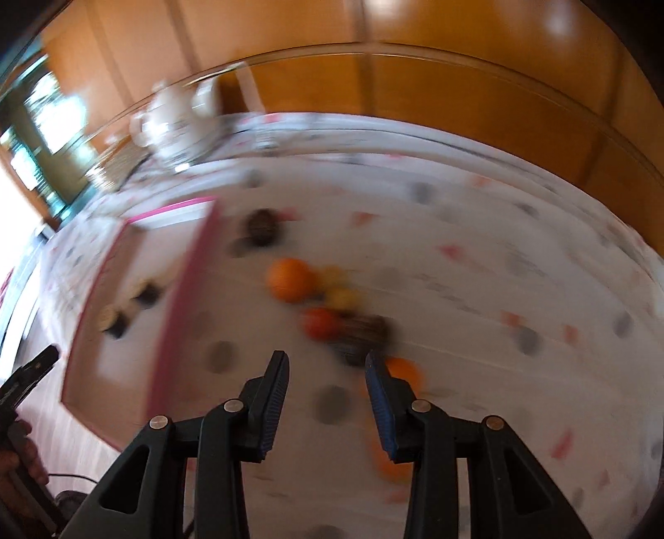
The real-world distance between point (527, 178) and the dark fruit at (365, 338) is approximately 13.6 inches.
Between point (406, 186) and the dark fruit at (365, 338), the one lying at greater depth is point (406, 186).
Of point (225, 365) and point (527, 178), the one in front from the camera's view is point (225, 365).
